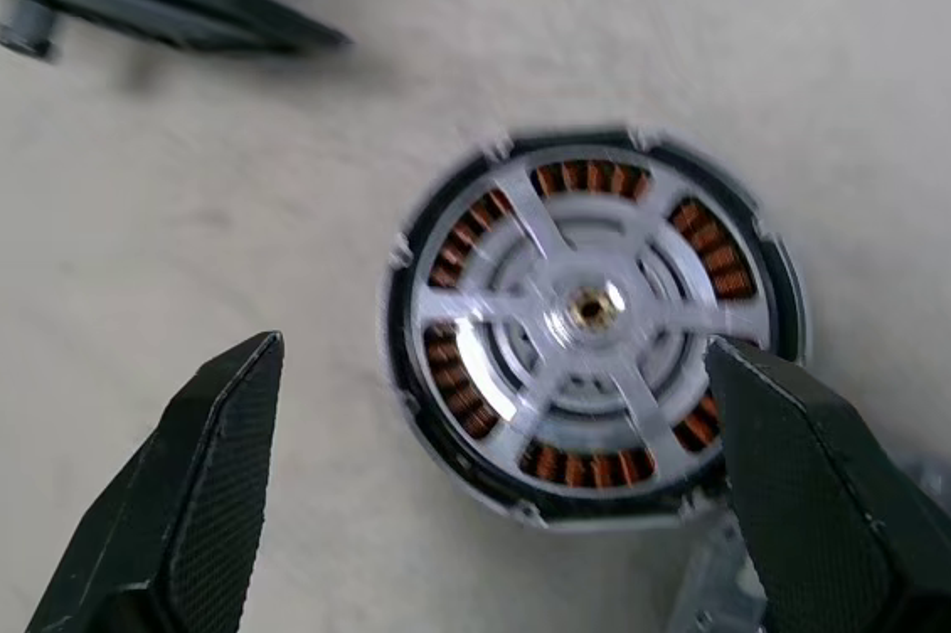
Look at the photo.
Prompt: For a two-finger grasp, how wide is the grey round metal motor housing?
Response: Around 8.2 cm, I'd say.

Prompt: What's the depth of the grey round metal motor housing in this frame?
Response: That's 13.5 cm.

